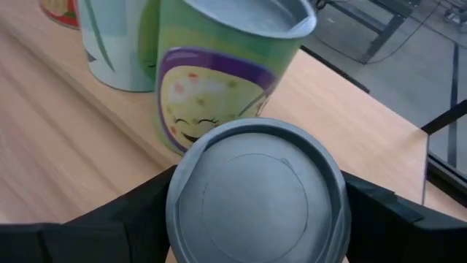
How far apart are the fingertips and the round grey-topped metal can located at x=257, y=210, in cm? Answer in JSON. Answer: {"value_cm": 3.0}
